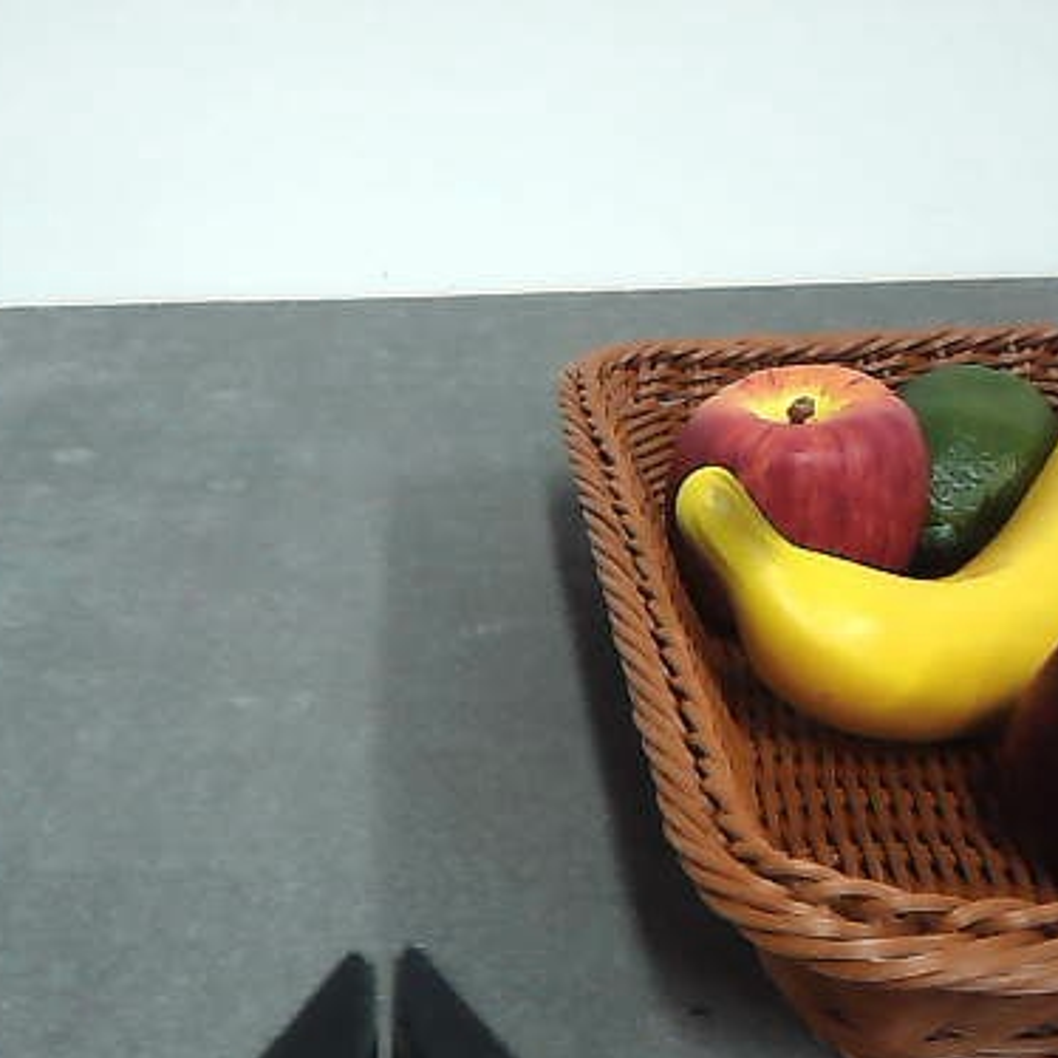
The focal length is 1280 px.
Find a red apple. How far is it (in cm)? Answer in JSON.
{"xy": [821, 439], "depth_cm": 33.5}
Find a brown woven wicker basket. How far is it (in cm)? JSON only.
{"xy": [926, 949], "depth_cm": 20.6}
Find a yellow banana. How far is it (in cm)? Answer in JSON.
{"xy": [889, 657], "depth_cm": 29.7}
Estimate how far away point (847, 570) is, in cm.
30.4
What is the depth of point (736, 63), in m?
0.637
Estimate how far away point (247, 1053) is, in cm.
26.6
